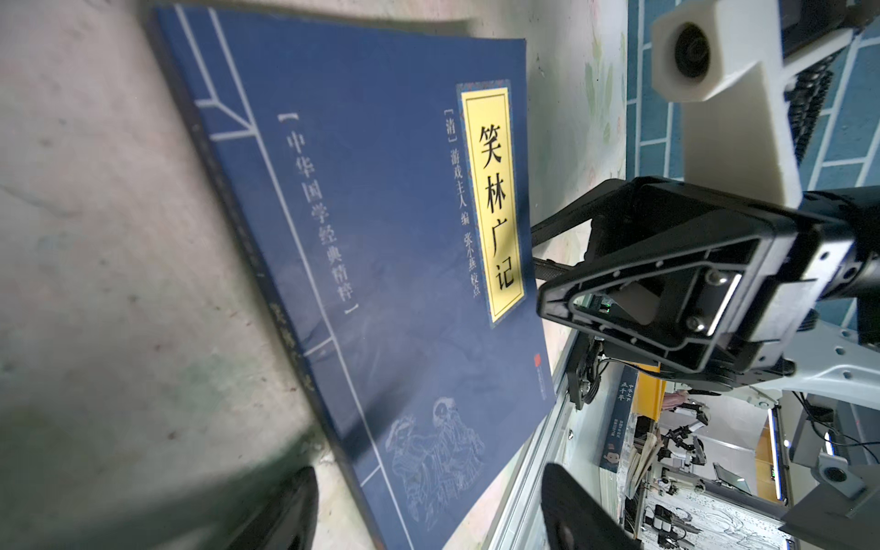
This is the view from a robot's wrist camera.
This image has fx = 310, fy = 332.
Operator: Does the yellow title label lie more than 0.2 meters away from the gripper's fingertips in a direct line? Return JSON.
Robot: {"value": false}
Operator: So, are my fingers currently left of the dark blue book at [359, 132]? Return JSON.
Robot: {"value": false}
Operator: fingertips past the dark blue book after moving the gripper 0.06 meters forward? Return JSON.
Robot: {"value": true}
